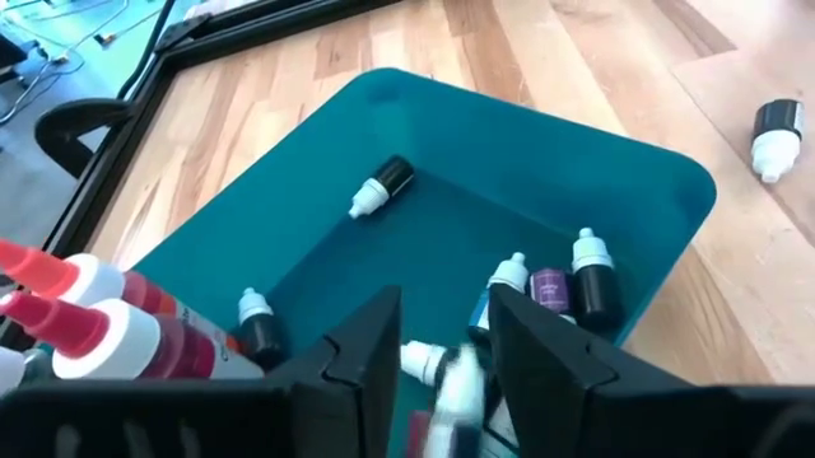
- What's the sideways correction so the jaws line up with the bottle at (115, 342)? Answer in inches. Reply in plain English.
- The sideways correction needed to align the end effector with the bottle at (115, 342) is 4.0 inches left.
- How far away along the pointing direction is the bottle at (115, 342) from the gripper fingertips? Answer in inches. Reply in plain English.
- To be level with the bottle at (115, 342), the gripper must still advance 0.4 inches.
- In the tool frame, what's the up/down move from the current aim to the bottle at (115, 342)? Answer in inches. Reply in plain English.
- The vertical component of the bottle at (115, 342)'s offset from the gripper axis, in the wrist image, is 0.8 inches down.
